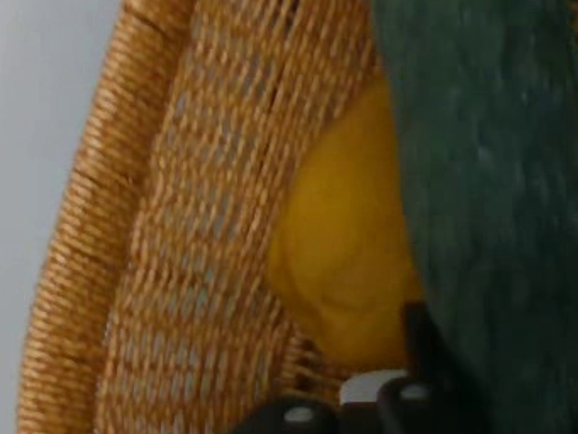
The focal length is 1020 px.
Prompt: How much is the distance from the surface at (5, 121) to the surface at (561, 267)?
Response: About 26.0 cm.

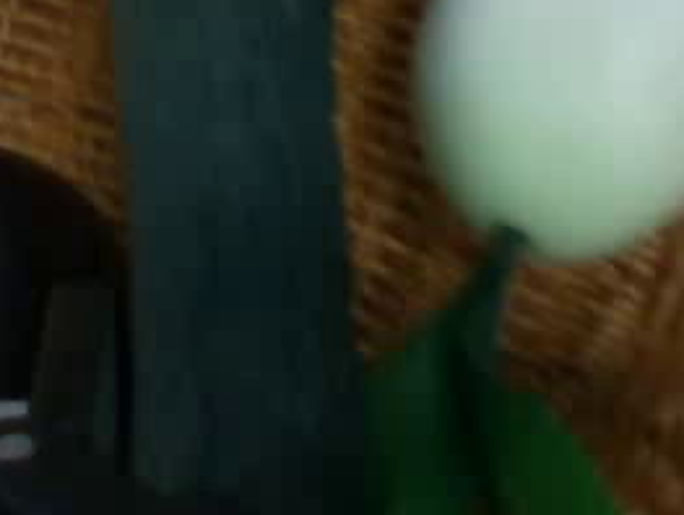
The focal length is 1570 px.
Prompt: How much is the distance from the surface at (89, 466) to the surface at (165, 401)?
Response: About 11.1 cm.

